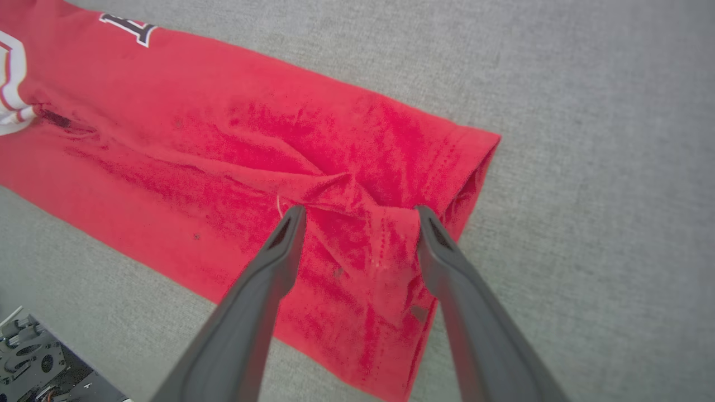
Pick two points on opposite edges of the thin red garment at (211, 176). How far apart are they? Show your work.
True span ≈ 14.0 cm
Edge pixels: (175, 280), (255, 53)
Span in pixels = √((255 − 175)² + (280 − 53)²) = 241 px
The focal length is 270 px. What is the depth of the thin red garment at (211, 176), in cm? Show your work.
Distance = focal length × true span / span in pixels = 270 × 14.0 / 241 = 15.7 cm
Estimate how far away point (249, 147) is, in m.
0.149
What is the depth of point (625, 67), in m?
0.136
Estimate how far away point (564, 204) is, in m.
0.124
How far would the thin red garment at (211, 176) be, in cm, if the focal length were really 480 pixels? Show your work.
Distance = focal length × true span / span in pixels = 480 × 14.0 / 241 = 27.9 cm
